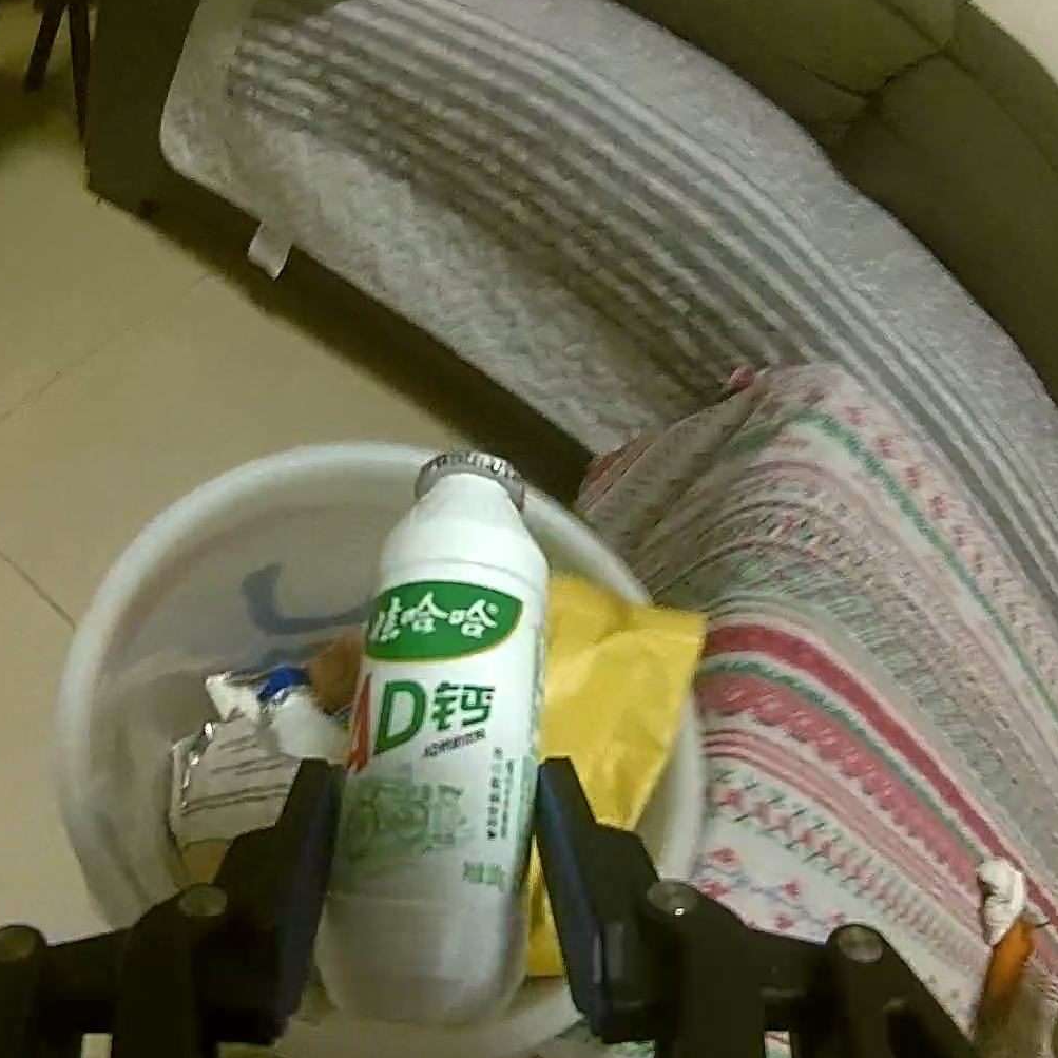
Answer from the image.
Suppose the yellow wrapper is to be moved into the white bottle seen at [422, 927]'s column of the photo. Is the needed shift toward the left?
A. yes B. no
A
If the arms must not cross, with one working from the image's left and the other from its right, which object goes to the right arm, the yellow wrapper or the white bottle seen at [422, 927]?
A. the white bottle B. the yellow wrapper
B
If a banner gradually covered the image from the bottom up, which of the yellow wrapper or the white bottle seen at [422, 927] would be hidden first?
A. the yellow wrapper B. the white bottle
B
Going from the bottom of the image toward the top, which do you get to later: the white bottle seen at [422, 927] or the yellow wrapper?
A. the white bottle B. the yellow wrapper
B
